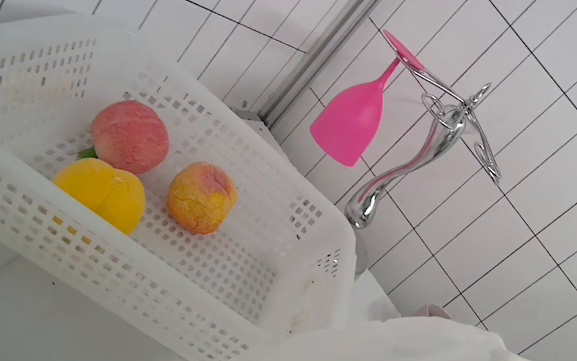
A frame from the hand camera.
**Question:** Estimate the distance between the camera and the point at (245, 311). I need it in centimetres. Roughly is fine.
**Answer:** 50 cm

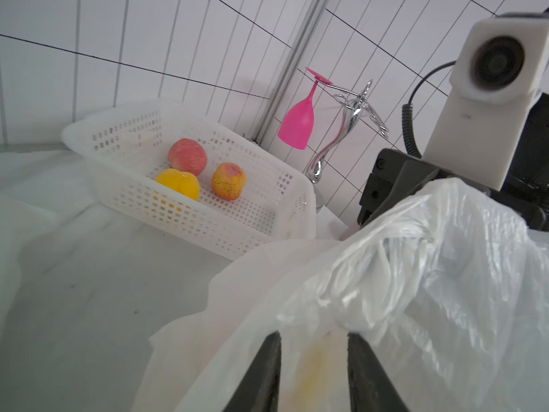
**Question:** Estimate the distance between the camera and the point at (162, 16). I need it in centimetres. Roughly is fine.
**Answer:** 44 cm

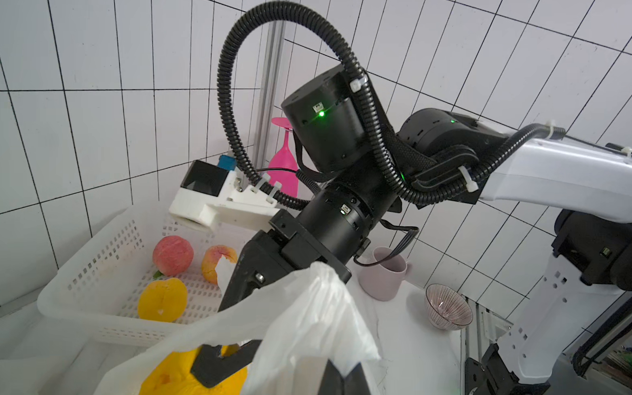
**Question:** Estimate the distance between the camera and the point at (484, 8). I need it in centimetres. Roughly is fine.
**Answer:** 52 cm

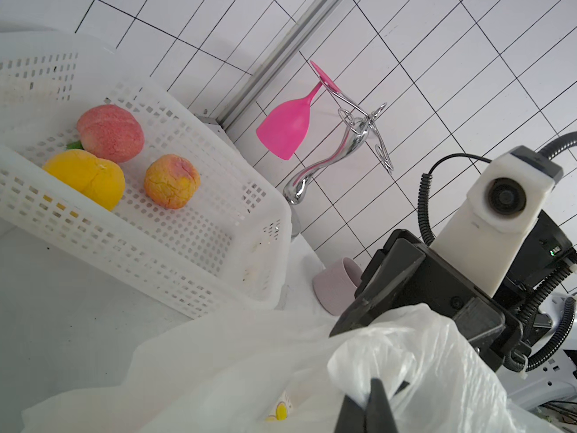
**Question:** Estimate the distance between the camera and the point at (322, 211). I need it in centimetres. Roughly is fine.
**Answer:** 79 cm

